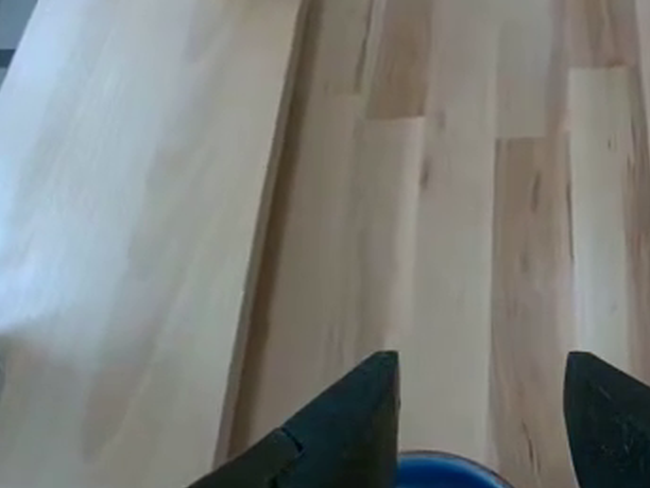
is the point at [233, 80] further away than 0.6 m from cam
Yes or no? no
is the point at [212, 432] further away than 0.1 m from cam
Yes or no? yes
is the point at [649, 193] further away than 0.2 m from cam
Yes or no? yes
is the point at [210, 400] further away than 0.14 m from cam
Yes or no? yes
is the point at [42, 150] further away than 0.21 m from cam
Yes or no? yes
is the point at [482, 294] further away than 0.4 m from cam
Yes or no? no
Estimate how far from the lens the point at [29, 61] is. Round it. roughly 0.44 m
